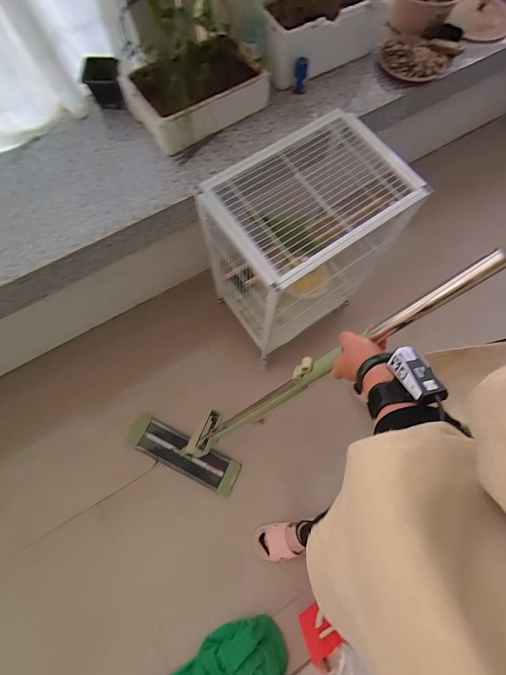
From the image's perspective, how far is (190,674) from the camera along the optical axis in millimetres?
969

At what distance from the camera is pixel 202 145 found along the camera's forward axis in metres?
0.844

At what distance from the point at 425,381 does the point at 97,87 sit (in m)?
1.050

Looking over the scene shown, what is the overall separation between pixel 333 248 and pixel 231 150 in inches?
16.84

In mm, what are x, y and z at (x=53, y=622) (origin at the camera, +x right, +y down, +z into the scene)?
(-716, 1024, 1142)

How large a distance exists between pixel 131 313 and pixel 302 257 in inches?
42.66

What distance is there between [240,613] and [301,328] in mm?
1063

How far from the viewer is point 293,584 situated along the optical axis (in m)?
1.169

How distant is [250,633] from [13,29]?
1.729 meters

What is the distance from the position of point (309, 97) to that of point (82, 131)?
64.9 cm

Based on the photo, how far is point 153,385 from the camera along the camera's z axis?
1.716 meters

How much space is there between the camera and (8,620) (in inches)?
46.20

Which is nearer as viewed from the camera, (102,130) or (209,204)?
(209,204)

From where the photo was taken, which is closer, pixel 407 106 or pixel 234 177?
pixel 234 177

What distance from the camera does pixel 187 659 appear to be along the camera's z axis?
3.463 feet

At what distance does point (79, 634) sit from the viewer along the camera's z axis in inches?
44.38

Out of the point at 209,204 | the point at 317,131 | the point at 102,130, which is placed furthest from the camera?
the point at 102,130

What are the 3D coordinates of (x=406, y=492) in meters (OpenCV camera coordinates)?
(0.110, 0.111, 0.227)

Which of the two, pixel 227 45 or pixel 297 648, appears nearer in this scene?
pixel 227 45

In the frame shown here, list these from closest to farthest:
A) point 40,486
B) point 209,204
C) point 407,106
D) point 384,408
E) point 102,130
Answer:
1. point 384,408
2. point 209,204
3. point 102,130
4. point 407,106
5. point 40,486

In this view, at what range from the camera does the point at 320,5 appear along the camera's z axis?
0.966 meters

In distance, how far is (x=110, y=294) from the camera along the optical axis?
143.6 centimetres

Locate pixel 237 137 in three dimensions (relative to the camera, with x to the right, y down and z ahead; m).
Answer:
(-0.043, -0.542, 0.865)
